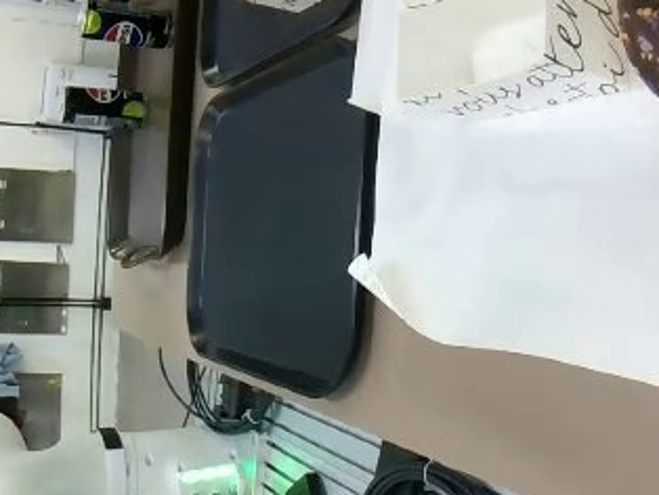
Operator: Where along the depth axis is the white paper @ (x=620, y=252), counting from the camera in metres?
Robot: 0.318
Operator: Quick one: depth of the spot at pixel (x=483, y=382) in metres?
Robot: 0.410
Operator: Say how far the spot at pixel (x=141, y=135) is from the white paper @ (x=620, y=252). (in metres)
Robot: 0.821
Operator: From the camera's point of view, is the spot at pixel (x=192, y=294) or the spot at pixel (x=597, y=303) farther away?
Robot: spot at pixel (x=192, y=294)
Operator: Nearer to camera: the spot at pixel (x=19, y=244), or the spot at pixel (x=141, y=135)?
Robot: spot at pixel (x=141, y=135)
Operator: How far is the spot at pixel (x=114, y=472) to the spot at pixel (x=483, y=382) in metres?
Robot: 0.719
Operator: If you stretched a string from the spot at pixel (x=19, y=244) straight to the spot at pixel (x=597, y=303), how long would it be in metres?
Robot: 4.075
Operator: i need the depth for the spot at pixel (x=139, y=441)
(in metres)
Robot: 1.022
